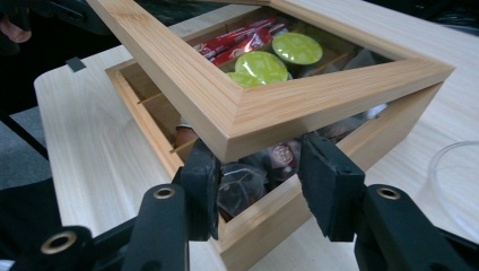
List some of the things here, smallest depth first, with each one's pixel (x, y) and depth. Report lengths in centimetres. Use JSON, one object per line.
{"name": "wooden box", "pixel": [166, 80], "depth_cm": 12.5}
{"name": "clear plastic container", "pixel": [471, 167], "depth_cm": 14.9}
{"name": "red snack packet", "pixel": [284, 157], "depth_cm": 18.3}
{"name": "red snack packet", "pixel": [210, 49], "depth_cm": 26.5}
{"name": "red snack packet", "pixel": [262, 36], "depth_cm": 27.2}

